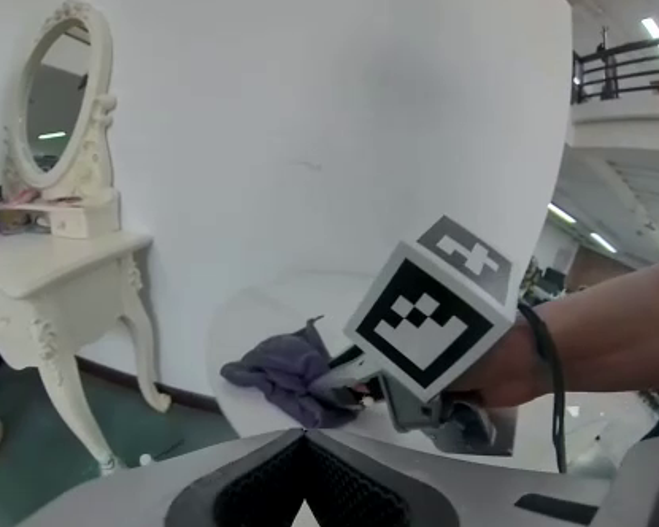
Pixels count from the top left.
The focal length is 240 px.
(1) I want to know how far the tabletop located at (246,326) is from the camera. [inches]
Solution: Approx. 12.8 in
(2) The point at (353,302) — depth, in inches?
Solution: Approx. 19.6 in
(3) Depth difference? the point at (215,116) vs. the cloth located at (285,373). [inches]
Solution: Approx. 13.8 in
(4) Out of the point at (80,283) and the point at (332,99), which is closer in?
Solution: The point at (80,283)
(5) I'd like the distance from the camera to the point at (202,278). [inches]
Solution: Approx. 26.8 in
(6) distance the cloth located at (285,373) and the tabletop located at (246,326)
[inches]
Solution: Approx. 5.3 in
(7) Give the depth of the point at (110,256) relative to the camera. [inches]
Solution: Approx. 18.7 in
